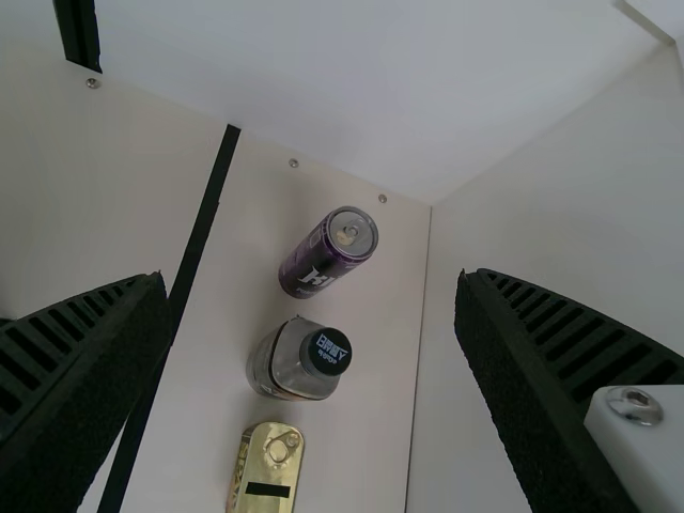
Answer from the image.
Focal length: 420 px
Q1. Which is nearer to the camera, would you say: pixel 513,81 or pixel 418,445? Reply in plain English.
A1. It looks like pixel 513,81 is nearer.

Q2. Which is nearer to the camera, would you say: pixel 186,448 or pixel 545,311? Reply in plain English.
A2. It looks like pixel 545,311 is nearer.

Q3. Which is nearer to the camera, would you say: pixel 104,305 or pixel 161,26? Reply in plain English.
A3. It looks like pixel 104,305 is nearer.

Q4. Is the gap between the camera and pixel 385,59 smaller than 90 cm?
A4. Yes

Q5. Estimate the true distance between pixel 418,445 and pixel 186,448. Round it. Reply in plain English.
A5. Around 26 cm.

